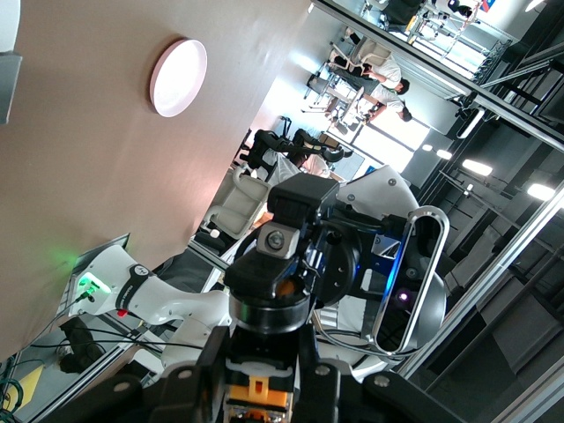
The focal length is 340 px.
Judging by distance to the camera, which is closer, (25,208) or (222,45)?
(25,208)

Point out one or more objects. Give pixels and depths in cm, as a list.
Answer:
- switch (262, 391): 14.3 cm

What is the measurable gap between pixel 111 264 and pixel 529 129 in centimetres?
139.4

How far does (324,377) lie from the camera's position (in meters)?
0.113

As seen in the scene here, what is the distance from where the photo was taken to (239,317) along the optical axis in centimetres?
14.5

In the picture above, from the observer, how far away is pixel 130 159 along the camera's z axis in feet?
2.650

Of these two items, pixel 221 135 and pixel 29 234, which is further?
pixel 221 135

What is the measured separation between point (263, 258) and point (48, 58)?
519 mm

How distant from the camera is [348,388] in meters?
0.114

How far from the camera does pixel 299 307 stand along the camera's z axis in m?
0.146

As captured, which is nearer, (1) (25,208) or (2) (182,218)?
(1) (25,208)

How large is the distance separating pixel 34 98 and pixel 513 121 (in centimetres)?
134.2

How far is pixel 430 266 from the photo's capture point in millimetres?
244

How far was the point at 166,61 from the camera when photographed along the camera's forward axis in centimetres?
70.1

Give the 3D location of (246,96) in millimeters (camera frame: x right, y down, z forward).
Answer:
(-140, -432, 1241)

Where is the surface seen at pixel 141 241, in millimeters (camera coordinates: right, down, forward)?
(-474, 88, 1125)

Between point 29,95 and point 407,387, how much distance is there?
1.966 ft

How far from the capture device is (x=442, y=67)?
118.3 cm
